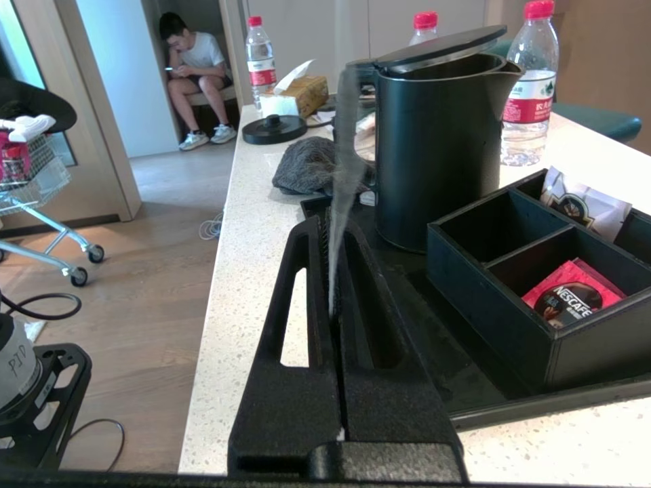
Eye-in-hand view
<question>Tell me the distance from the viewpoint to the black organizer at (571, 339).
1. 11.3 inches
2. 18.9 inches</question>
<answer>1. 11.3 inches</answer>
<question>What's farther from the viewpoint: the red packet at (571, 299) or the black kettle at (436, 149)?
1. the red packet
2. the black kettle</question>
<answer>2. the black kettle</answer>
<question>What's the depth to point (59, 194)?
1. 222.0 inches
2. 92.1 inches
3. 344.7 inches
4. 143.0 inches</question>
<answer>2. 92.1 inches</answer>
<question>i need the depth for the black tray at (490, 379)
1. 12.9 inches
2. 82.5 inches
3. 44.5 inches
4. 24.0 inches</question>
<answer>1. 12.9 inches</answer>
<question>Please tell me the depth of point (137, 102) as seen from the camera.
1. 255.5 inches
2. 129.2 inches</question>
<answer>2. 129.2 inches</answer>
<question>Does point (319, 45) lie farther from the camera than point (536, 451)?
1. No
2. Yes</question>
<answer>2. Yes</answer>
<question>What's the range from the camera to point (232, 236)?
1. 22.2 inches
2. 8.9 inches
3. 5.6 inches
4. 14.1 inches</question>
<answer>1. 22.2 inches</answer>
